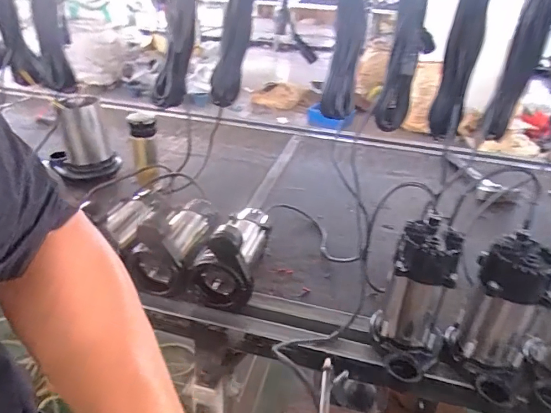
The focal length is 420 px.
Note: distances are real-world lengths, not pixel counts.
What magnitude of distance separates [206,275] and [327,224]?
0.41 metres

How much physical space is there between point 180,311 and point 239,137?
908 millimetres

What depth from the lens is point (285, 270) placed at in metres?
0.89

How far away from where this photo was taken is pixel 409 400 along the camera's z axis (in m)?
1.00

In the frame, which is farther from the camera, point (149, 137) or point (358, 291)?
point (149, 137)

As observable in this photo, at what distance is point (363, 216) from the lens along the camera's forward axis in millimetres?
815

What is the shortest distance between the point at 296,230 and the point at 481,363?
0.50m

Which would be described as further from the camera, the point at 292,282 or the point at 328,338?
the point at 292,282

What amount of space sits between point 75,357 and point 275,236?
0.73 meters

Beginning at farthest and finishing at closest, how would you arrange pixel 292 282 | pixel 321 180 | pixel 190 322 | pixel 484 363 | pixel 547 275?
1. pixel 321 180
2. pixel 292 282
3. pixel 190 322
4. pixel 484 363
5. pixel 547 275

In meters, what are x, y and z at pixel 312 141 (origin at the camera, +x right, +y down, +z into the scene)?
(0.133, -0.236, 1.509)

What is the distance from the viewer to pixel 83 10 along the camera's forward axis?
1549 mm

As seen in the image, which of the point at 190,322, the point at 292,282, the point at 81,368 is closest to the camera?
the point at 81,368

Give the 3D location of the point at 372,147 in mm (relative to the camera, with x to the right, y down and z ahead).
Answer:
(341, -210, 1480)

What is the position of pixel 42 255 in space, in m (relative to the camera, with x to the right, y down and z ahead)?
(-0.172, 0.037, 0.310)

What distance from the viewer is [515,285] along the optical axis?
1.908ft

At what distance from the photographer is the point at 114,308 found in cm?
30.3

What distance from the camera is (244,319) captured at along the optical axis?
75.5cm

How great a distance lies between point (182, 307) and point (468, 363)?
487 mm

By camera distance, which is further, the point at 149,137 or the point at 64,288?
the point at 149,137

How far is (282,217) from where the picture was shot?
1054 mm

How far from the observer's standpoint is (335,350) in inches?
28.12

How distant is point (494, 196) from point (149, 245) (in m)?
0.92
